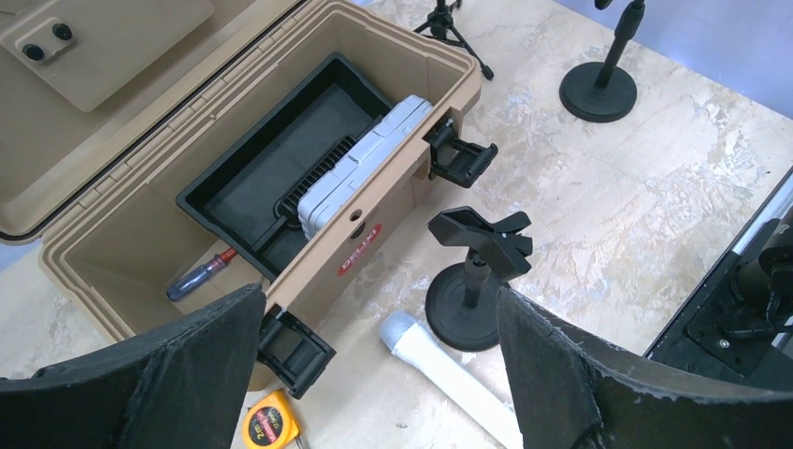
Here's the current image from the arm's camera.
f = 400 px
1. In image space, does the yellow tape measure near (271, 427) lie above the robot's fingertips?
no
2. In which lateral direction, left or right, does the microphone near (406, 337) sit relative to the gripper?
right
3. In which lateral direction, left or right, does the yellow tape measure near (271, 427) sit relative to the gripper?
left
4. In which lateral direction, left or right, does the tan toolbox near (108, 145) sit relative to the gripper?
left
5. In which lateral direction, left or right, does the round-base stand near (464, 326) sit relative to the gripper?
right
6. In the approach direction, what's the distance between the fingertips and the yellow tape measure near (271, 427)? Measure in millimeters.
50
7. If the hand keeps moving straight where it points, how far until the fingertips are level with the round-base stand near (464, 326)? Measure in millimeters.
148
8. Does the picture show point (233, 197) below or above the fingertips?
above
